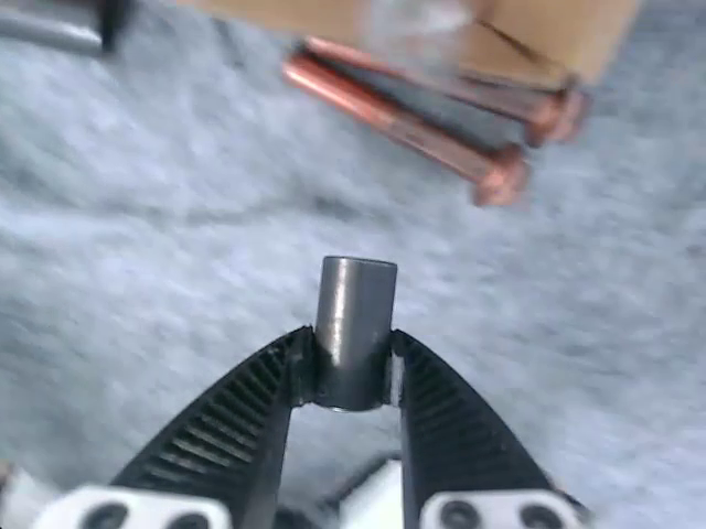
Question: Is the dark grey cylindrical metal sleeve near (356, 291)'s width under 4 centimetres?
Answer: yep

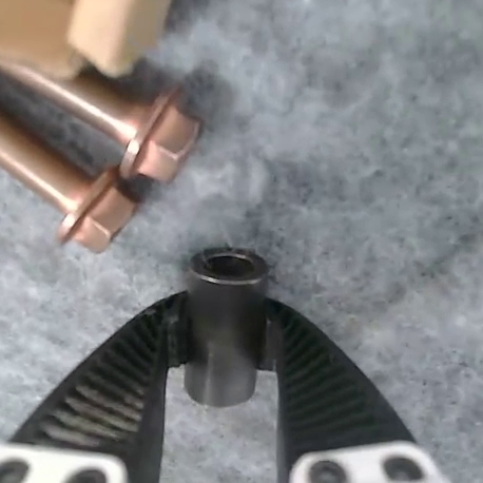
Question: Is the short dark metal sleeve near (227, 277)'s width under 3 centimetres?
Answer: yep

